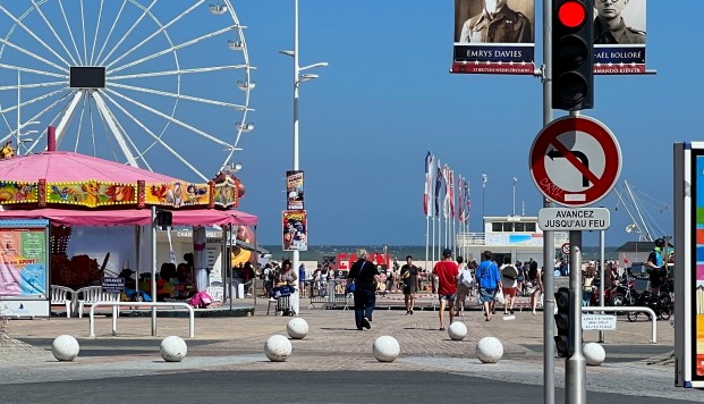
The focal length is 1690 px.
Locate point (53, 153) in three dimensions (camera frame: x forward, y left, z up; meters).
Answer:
(48.39, 8.59, 1.39)

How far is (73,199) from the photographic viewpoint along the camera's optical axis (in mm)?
45584

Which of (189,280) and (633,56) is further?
(189,280)

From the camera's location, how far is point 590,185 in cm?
1130

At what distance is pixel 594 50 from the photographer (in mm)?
12746

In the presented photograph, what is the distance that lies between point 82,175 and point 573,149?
1425 inches

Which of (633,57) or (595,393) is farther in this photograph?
(595,393)

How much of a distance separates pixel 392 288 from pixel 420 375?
48.8 metres

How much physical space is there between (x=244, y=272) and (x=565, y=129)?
51.5 metres

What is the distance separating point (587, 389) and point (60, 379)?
692cm

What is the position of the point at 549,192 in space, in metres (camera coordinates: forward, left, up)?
(11.36, -1.31, 0.06)

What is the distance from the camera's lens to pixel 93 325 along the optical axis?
3254cm

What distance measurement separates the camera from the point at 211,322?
39872 mm

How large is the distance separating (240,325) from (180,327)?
8.26ft

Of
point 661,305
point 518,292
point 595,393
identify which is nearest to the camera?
point 595,393

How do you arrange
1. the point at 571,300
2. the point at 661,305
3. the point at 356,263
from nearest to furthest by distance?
the point at 571,300 < the point at 356,263 < the point at 661,305

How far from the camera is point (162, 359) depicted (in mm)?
25542

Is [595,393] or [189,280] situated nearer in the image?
[595,393]

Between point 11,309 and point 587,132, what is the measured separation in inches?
1282

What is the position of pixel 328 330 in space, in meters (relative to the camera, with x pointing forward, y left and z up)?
(34.96, 0.49, -2.66)

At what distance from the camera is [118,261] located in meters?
52.1

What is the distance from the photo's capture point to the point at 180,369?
78.5ft

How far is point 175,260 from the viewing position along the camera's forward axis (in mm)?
61319
